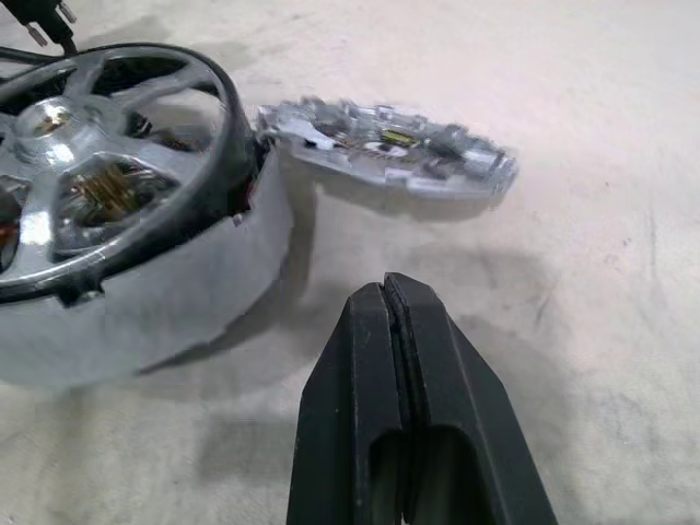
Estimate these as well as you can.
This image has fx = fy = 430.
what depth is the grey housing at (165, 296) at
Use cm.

It's roughly 9.3cm from the lens.

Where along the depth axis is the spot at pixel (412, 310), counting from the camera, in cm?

The depth is 7.5cm.

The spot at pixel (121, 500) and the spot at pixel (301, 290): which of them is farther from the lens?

The spot at pixel (301, 290) lies farther out.

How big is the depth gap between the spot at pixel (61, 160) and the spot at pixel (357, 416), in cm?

4.8cm more distance.

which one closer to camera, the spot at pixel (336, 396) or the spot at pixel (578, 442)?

Should be the spot at pixel (336, 396).

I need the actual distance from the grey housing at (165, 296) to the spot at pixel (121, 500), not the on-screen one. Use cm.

It's about 4.9cm.

